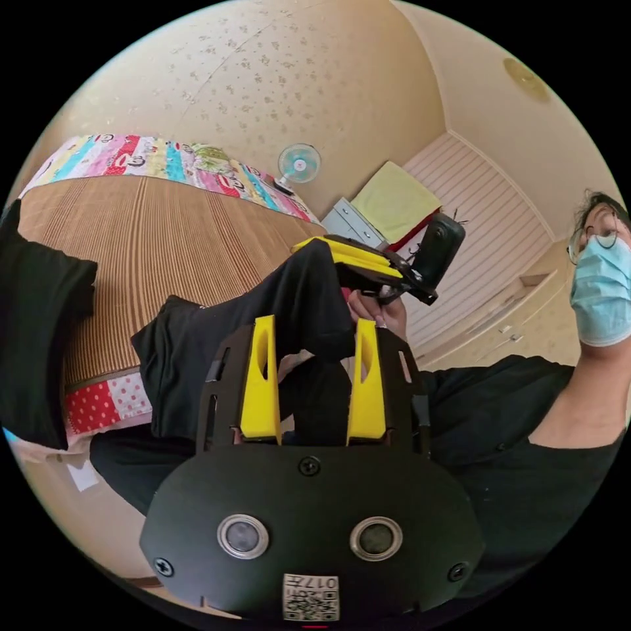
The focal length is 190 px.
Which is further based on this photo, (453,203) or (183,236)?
(453,203)

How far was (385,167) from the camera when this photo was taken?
7.328ft

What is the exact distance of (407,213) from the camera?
7.494ft

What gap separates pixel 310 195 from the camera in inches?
89.98

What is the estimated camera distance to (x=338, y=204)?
2581mm

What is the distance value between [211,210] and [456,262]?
314.1cm

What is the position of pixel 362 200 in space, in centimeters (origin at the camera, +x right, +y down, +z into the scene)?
(69.0, -195.7, 254.9)

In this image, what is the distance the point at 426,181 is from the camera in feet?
7.450

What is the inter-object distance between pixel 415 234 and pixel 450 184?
3.889 feet

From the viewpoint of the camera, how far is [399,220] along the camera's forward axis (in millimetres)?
2369

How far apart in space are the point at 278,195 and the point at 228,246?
1.194 metres

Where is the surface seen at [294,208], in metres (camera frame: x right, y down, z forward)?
(-0.229, -1.070, 1.536)

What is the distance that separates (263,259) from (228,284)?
265 millimetres

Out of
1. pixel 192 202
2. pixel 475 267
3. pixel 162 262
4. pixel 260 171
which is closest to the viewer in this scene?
pixel 162 262

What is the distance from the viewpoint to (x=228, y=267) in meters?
0.616

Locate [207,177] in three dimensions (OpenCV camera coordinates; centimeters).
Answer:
(-74.9, -97.5, 87.8)

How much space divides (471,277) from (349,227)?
2081mm

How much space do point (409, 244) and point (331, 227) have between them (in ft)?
4.165

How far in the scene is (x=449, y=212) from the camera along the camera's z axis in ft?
7.309

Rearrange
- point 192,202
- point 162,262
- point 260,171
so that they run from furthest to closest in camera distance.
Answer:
point 260,171, point 192,202, point 162,262

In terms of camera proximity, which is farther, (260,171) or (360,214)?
(360,214)

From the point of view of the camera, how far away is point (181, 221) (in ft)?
1.824

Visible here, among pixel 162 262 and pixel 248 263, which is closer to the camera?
pixel 162 262
